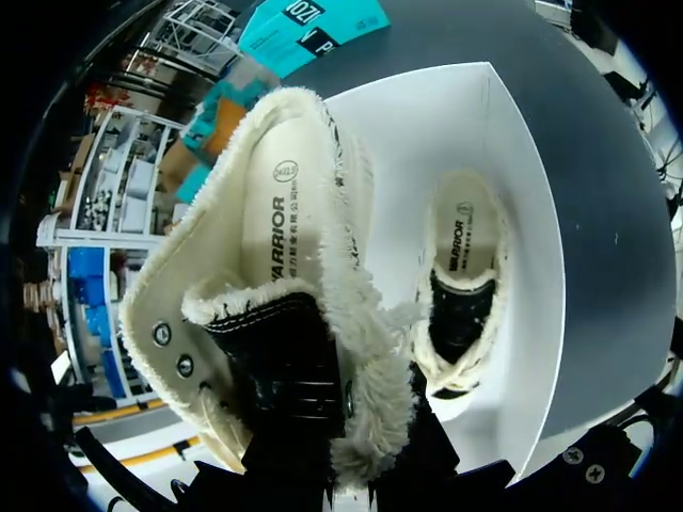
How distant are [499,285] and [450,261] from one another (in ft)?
0.254

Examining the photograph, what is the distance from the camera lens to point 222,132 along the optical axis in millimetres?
1134

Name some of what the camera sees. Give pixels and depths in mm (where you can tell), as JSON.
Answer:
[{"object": "white shoebox", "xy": [523, 224], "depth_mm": 194}, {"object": "fleece-lined shoe", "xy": [286, 219]}]

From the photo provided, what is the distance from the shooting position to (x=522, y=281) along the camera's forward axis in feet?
0.637

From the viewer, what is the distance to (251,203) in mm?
108

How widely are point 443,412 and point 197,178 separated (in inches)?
61.86

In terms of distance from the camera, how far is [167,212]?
4.681ft

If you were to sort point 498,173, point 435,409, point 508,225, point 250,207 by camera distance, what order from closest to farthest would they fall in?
point 250,207
point 508,225
point 435,409
point 498,173

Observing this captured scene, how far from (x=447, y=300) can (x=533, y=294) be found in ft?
0.423

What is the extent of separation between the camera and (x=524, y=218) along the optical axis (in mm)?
193

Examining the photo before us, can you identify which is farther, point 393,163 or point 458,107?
point 393,163

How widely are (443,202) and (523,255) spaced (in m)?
0.111

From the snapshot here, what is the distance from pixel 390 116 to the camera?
0.197 meters

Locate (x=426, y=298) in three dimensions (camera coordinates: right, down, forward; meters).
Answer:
(0.065, 0.029, 0.179)

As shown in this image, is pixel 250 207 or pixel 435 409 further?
pixel 435 409

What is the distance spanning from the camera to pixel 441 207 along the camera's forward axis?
21.0 cm

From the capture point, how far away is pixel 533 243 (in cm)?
18.8

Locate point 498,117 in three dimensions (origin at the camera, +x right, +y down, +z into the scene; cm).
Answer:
(19.4, -18.8, 19.7)
